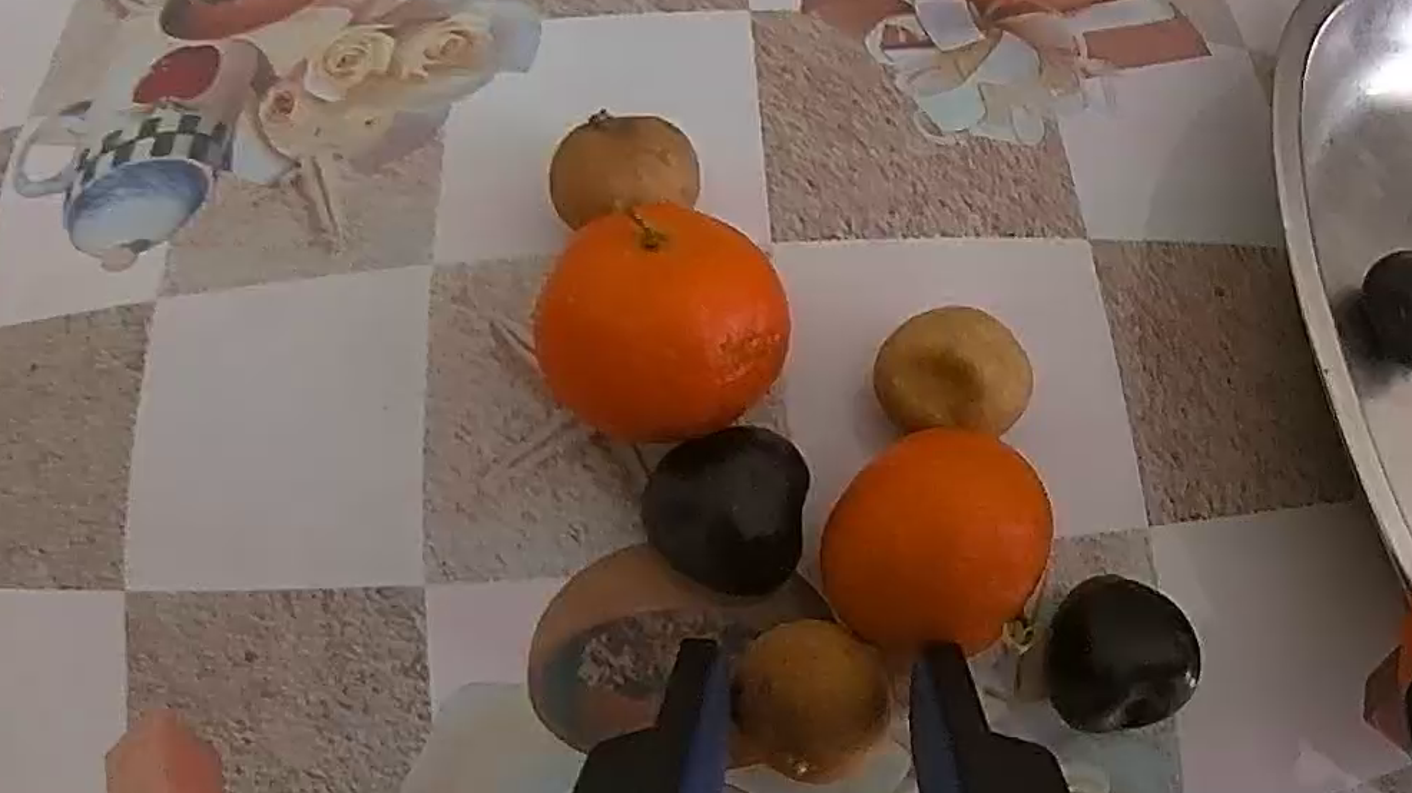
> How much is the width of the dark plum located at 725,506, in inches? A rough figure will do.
1 inch wide.
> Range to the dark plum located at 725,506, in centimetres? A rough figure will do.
Maybe 13 centimetres.
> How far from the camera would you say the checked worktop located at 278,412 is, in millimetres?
That's 145 millimetres.
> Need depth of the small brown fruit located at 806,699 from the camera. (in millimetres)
Approximately 125 millimetres.
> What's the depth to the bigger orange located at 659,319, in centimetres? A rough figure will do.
The camera is 12 centimetres from the bigger orange located at 659,319.
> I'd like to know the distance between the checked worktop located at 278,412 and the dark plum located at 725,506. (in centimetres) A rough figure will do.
They're about 9 centimetres apart.
